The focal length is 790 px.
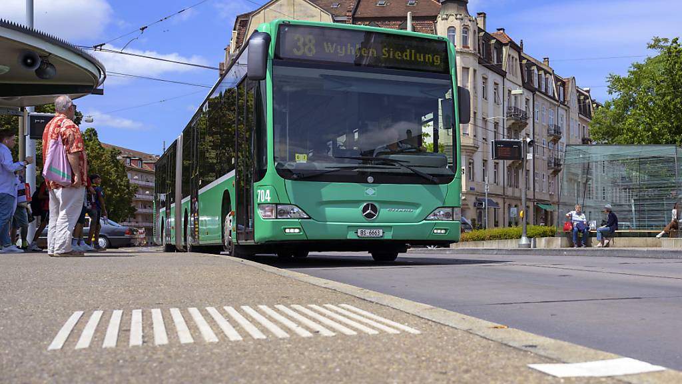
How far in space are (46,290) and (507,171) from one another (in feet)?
214

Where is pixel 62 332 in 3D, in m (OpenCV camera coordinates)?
(-1.38, 0.70, 3.92)

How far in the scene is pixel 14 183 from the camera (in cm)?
1284

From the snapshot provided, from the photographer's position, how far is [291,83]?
10719 mm

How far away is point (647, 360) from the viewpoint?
3965mm

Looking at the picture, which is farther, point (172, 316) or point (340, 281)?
point (340, 281)

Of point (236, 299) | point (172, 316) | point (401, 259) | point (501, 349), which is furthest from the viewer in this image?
point (401, 259)

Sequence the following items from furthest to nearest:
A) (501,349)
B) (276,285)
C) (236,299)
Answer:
(276,285) > (236,299) > (501,349)

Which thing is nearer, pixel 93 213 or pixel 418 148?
pixel 418 148

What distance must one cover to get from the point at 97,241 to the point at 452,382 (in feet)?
51.8

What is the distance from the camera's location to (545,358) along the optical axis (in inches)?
127

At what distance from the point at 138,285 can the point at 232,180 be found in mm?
5788

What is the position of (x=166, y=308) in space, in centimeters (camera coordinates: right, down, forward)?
(-108, 72, 489)

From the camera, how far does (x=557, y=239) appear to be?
2734 cm

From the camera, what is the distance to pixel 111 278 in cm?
707

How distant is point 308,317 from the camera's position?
4.47 m

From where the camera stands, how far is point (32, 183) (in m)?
24.9

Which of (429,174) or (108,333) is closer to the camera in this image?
(108,333)

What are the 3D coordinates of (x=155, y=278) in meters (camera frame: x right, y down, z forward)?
(-1.68, 0.78, 7.14)

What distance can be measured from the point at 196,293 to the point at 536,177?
2913 inches

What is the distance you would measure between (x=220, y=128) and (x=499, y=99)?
56286 millimetres

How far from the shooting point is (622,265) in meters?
12.1

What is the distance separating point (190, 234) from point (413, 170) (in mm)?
8584
